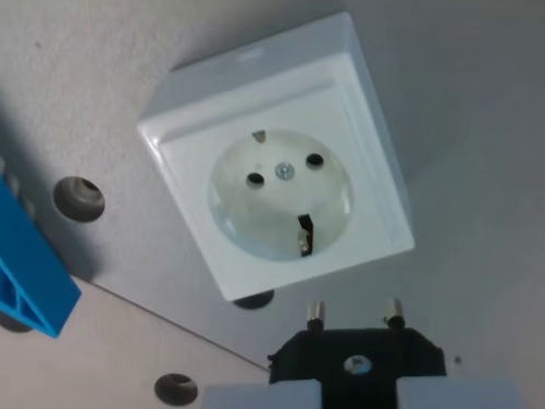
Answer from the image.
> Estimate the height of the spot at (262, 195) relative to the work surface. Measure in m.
0.033 m
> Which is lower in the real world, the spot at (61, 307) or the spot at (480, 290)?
the spot at (480, 290)
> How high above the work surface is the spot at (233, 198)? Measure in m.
0.040 m
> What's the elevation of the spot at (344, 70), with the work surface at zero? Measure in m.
0.046 m
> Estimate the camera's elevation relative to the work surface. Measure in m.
0.213 m
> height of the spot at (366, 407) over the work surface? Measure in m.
0.128 m
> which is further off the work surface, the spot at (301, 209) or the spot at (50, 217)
the spot at (301, 209)
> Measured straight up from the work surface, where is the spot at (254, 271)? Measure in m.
0.049 m
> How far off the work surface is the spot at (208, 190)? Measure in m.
0.050 m
